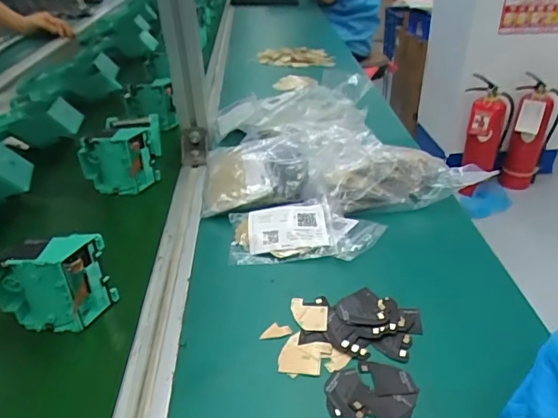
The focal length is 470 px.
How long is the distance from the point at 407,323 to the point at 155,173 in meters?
0.379

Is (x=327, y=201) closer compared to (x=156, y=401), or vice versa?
(x=156, y=401)

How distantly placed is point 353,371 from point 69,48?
1.308 meters

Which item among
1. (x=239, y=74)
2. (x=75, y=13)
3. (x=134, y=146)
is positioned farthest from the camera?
(x=75, y=13)

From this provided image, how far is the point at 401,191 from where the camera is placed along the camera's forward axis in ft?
1.781

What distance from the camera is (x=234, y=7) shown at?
172.1 centimetres

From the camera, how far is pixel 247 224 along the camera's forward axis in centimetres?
49.1

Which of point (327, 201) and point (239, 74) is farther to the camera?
point (239, 74)

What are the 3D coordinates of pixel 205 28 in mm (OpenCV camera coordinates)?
(-207, -513, 1381)

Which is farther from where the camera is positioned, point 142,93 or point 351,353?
point 142,93

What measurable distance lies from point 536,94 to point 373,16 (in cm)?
78.7

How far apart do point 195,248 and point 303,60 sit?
0.711 m

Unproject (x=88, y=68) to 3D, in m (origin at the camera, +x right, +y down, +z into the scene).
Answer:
(-0.340, -0.251, 0.876)

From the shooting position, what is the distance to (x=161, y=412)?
1.053ft

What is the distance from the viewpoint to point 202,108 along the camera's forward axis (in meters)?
0.653

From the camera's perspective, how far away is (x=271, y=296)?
0.416m

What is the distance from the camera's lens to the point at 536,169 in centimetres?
207.0

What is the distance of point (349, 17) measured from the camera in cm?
199.6

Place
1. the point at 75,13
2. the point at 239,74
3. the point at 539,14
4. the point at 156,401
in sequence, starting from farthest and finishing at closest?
the point at 539,14 → the point at 75,13 → the point at 239,74 → the point at 156,401

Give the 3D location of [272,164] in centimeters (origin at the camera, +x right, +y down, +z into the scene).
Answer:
(-0.7, -5.1, 54.3)

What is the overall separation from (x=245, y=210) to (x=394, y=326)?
0.213 meters

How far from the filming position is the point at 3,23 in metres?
1.334

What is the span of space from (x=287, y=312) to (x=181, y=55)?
0.371m
